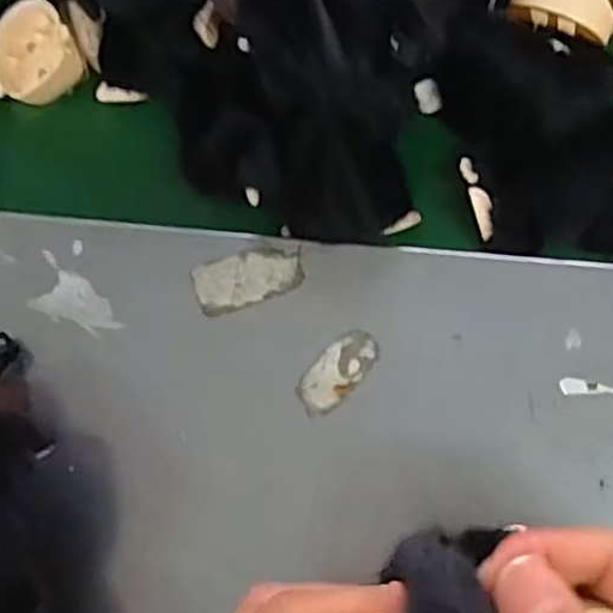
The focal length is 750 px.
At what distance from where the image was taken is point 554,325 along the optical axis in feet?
1.060

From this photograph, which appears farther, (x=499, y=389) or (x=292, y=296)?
(x=292, y=296)

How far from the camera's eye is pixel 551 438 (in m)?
0.308

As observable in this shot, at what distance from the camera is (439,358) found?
32.9cm

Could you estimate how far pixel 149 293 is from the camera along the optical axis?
1.194ft

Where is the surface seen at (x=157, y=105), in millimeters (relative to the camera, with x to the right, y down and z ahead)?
(-73, -103, 420)

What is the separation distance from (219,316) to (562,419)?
6.33 inches

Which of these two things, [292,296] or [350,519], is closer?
[350,519]

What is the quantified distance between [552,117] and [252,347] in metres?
0.174

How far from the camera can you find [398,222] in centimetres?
35.6

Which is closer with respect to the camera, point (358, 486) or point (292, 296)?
point (358, 486)

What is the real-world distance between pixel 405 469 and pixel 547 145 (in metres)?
0.164

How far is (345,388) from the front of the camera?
33.3cm

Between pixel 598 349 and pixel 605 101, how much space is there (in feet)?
0.384

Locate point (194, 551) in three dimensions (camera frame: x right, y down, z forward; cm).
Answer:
(-4.5, 10.3, 32.0)

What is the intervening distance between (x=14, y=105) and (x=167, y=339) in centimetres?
16.9

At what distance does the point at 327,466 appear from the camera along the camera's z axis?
325 mm

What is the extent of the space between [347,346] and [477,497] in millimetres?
88

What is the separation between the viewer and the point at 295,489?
12.73 inches

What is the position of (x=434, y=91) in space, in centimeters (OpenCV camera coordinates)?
(6.7, -10.9, 38.7)

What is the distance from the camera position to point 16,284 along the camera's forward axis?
373 millimetres
